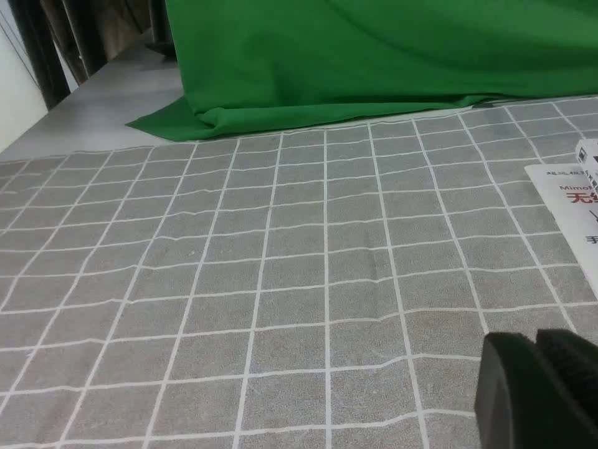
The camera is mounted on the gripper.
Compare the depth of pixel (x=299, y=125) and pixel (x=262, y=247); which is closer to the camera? pixel (x=262, y=247)
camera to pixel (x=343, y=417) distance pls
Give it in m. about 0.297 meters
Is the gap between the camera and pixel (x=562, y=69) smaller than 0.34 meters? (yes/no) no
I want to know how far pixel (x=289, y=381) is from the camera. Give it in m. about 0.325 meters
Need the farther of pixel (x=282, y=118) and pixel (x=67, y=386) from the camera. pixel (x=282, y=118)
